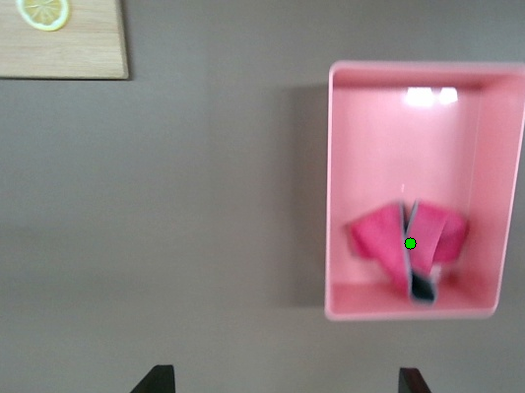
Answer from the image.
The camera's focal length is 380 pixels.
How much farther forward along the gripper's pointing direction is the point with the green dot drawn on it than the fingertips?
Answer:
Approx. 39.3 cm.
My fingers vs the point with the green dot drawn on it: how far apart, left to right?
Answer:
Right by 15.2 cm.
